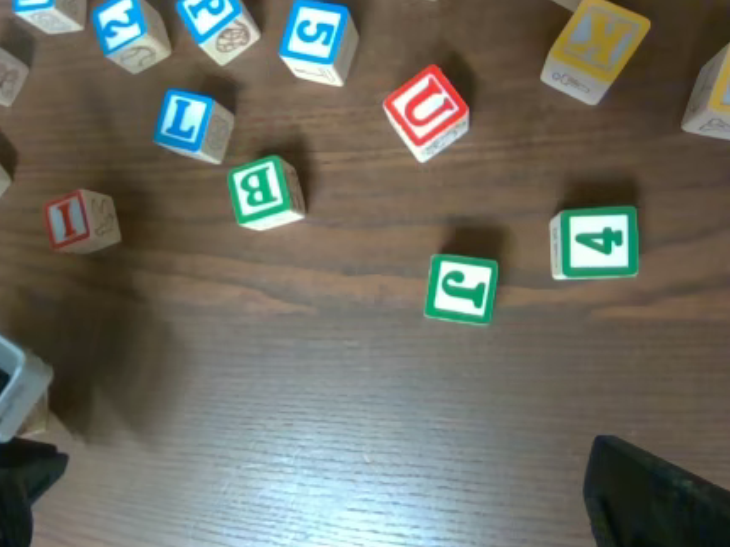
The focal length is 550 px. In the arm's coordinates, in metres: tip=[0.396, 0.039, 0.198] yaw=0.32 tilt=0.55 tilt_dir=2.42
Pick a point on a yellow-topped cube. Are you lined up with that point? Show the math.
Yellow-topped cube: at (603, 33)
Spot straight below the gripper: (403, 380)
Error right in the picture ≈ 0.089 m
Error up in the picture ≈ 0.157 m
Picture right, in the arm's axes = (cos(yaw), sin(yaw)) = (cos(0.32), sin(0.32)) = (0.949, 0.315)
Picture up, in the arm's axes = (-sin(yaw), cos(yaw)) = (-0.315, 0.949)
Move = error right × picture right + error up × picture up = 0.089 × (0.949, 0.315) + 0.157 × (-0.315, 0.949) = (0.035, 0.177) m
New position = tip + move = (0.396, 0.039) + (0.035, 0.177) = (0.431, 0.216) m
Distance to move = √(0.035² + 0.177²) = 0.180 m
Lined up (within 0.02 m)? 0.180 ≥ 0.02, so no
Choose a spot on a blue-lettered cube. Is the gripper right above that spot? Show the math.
Blue-lettered cube: at (193, 131)
Spot straight below the gripper: (403, 380)
Error right in the picture ≈ -0.108 m
Error up in the picture ≈ 0.133 m
Picture right, in the arm's axes = (cos(yaw), sin(yaw)) = (cos(0.32), sin(0.32)) = (0.949, 0.315)
Picture up, in the arm's axes = (-sin(yaw), cos(yaw)) = (-0.315, 0.949)
Move = error right × picture right + error up × picture up = -0.108 × (0.949, 0.315) + 0.133 × (-0.315, 0.949) = (-0.144, 0.092) m
New position = tip + move = (0.396, 0.039) + (-0.144, 0.092) = (0.252, 0.131) m
Distance to move = √((-0.144)² + 0.092²) = 0.171 m
Lined up (within 0.02 m)? 0.171 ≥ 0.02, so no
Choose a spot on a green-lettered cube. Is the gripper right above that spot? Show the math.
Green-lettered cube: at (591, 232)
Spot straight below the gripper: (403, 380)
Error right in the picture ≈ 0.085 m
Error up in the picture ≈ 0.071 m
Picture right, in the arm's axes = (cos(yaw), sin(yaw)) = (cos(0.32), sin(0.32)) = (0.949, 0.315)
Picture up, in the arm's axes = (-sin(yaw), cos(yaw)) = (-0.315, 0.949)
Move = error right × picture right + error up × picture up = 0.085 × (0.949, 0.315) + 0.071 × (-0.315, 0.949) = (0.058, 0.094) m
New position = tip + move = (0.396, 0.039) + (0.058, 0.094) = (0.454, 0.133) m
Distance to move = √(0.058² + 0.094²) = 0.110 m
Lined up (within 0.02 m)? 0.110 ≥ 0.02, so no
